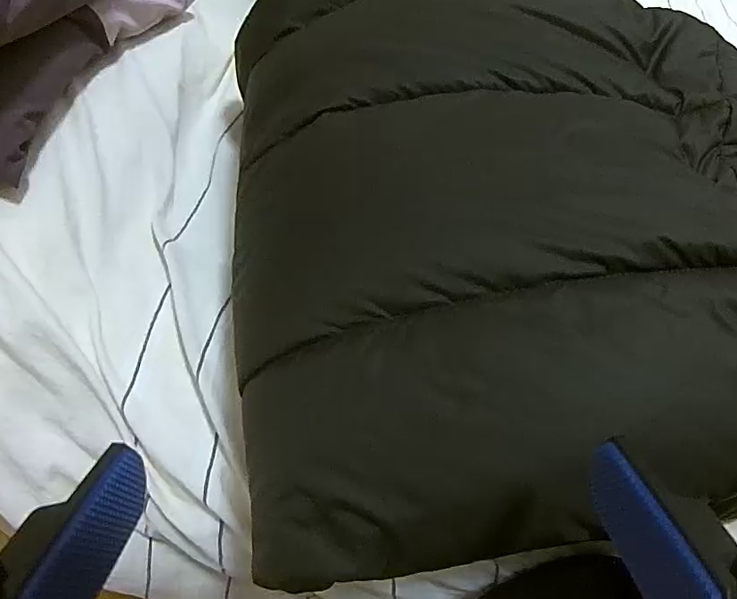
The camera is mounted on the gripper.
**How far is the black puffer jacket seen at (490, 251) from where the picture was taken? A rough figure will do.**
Roughly 7 inches.

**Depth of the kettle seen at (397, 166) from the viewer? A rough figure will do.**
This photo doesn't show any kettle.

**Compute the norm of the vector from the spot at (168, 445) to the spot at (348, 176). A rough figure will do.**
Roughly 7 inches.

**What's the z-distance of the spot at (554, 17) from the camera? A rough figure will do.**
Roughly 9 inches.

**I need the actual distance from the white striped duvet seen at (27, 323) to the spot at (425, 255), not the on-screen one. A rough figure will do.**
Roughly 9 inches.

